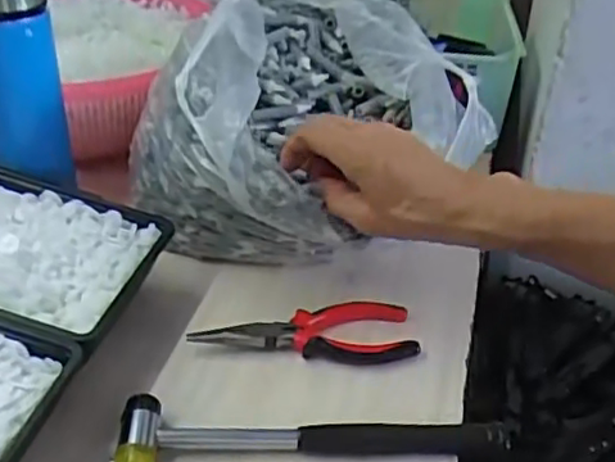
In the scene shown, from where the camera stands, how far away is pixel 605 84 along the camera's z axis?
2.219 feet

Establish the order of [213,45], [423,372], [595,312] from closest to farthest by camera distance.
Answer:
[423,372] → [213,45] → [595,312]

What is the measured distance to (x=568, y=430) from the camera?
0.664 meters

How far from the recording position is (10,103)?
600mm

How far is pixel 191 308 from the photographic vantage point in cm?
57.4

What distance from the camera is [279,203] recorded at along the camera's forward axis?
515mm

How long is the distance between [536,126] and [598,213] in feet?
0.915

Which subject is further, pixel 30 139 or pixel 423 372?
pixel 30 139

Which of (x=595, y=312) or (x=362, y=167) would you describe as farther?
(x=595, y=312)

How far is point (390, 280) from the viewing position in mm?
616

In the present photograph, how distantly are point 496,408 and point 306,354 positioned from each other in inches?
9.30

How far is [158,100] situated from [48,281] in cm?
17.2

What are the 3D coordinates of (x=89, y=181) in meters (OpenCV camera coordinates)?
(-0.211, -0.048, 0.719)

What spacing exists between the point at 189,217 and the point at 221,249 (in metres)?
0.037

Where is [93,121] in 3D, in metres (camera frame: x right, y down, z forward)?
(-0.197, -0.101, 0.685)

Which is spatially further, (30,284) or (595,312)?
(595,312)

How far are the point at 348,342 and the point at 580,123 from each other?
34.1cm

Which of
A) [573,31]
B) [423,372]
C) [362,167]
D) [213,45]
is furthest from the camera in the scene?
[573,31]

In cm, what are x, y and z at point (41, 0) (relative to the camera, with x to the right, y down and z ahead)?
(-19.3, -16.8, 54.3)

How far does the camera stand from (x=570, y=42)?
656 mm

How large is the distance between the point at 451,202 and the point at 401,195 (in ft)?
0.105

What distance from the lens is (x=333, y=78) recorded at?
2.068 ft

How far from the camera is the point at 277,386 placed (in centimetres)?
51.4
